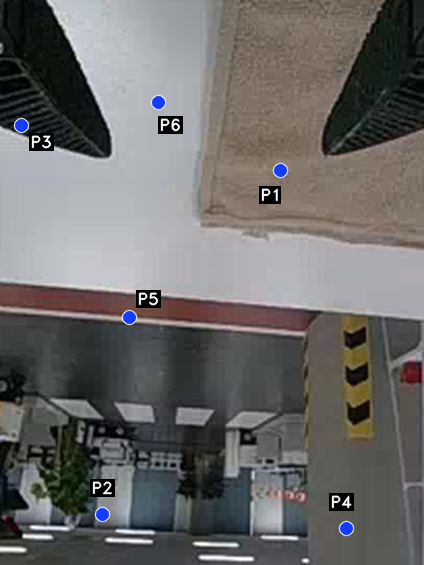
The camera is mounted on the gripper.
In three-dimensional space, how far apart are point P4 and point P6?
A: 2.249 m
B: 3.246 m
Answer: A
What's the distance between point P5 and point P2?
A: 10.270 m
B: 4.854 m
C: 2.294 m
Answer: A
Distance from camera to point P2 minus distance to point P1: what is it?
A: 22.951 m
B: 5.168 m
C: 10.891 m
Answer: C
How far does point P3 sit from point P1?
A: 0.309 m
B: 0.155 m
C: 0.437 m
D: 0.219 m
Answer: D
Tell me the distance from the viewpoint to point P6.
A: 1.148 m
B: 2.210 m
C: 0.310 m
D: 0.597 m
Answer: C
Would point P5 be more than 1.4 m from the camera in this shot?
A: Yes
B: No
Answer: A
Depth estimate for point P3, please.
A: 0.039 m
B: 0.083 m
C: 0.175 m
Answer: C
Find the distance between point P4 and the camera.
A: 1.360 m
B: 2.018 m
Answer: B
